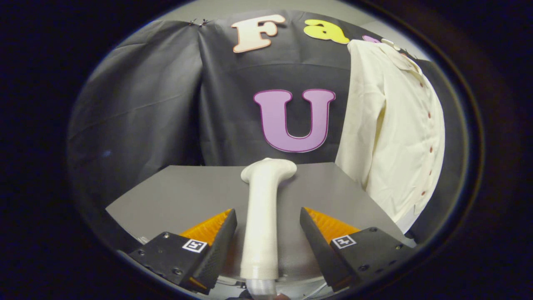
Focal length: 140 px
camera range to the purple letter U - 20 in
